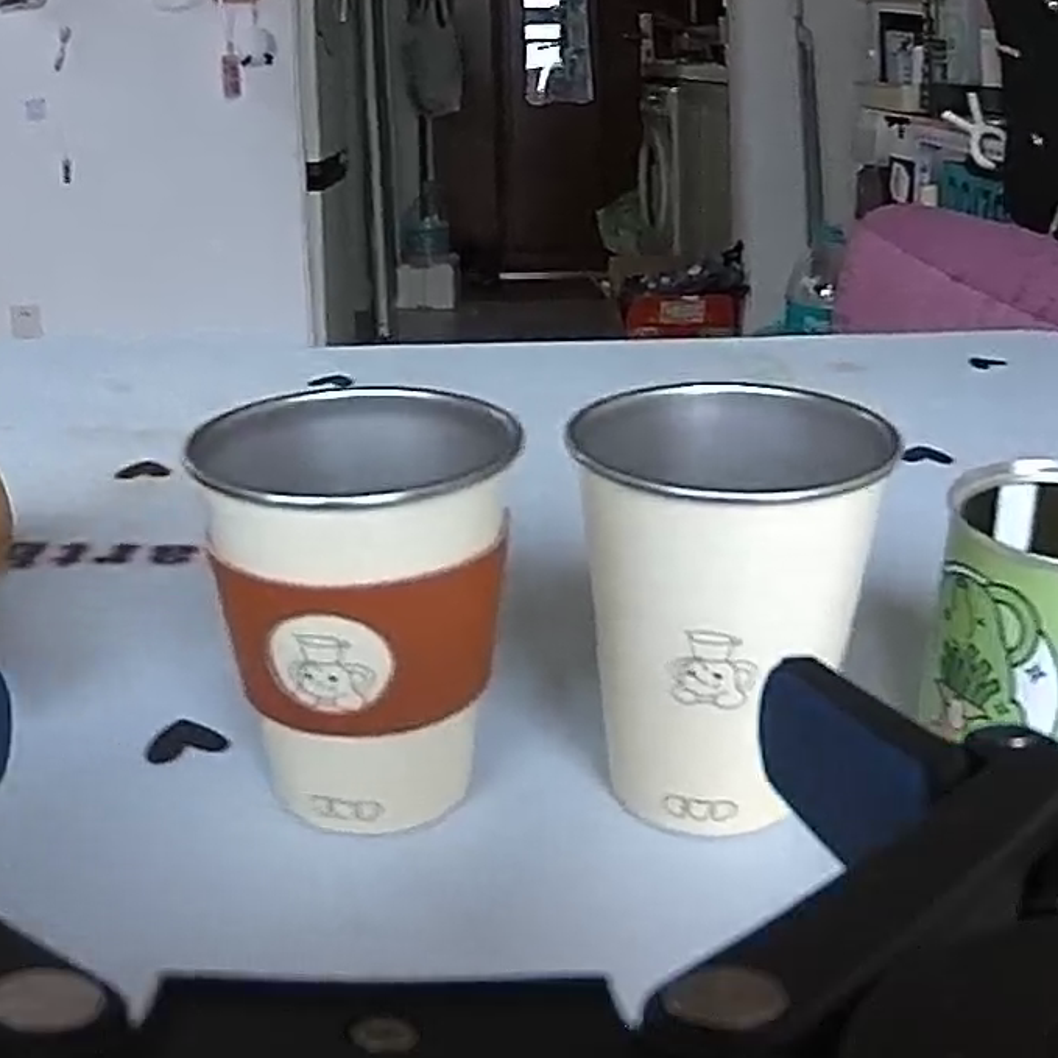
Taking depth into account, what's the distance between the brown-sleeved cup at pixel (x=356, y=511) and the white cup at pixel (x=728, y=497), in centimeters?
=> Approximately 7.8 cm
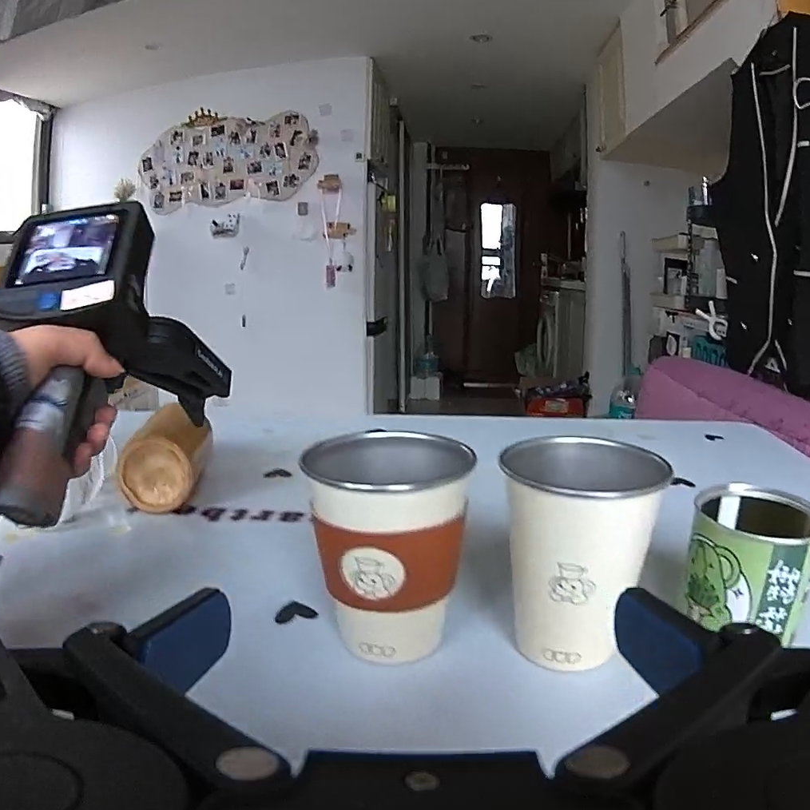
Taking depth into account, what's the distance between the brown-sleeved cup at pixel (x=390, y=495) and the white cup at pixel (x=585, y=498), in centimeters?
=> Approximately 7.9 cm
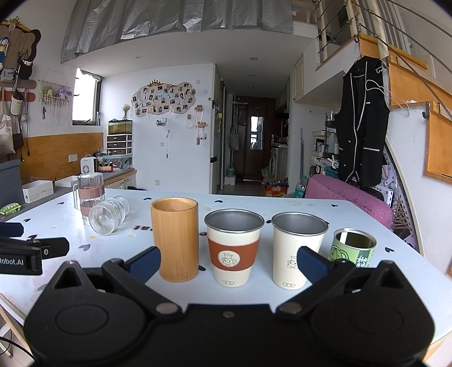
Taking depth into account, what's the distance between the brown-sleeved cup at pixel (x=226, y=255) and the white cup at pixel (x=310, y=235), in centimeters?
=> Approximately 11.0 cm
